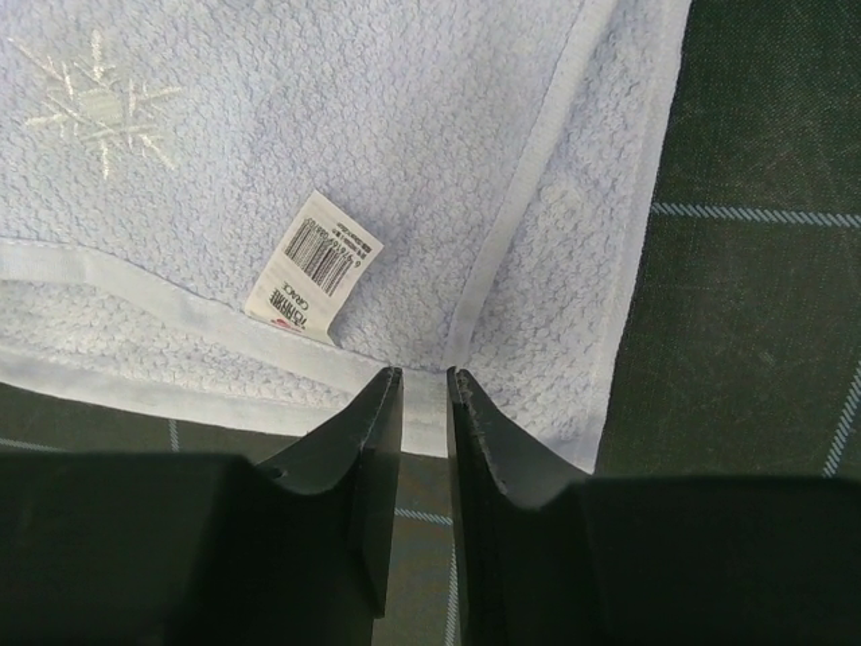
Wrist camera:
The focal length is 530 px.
- Should the jaws be shifted right to match up with the small label at <324, 252>? (Y/N)
- N
- On which side, left or right, of the fingers is the white towel at <474, 128>?
- Right
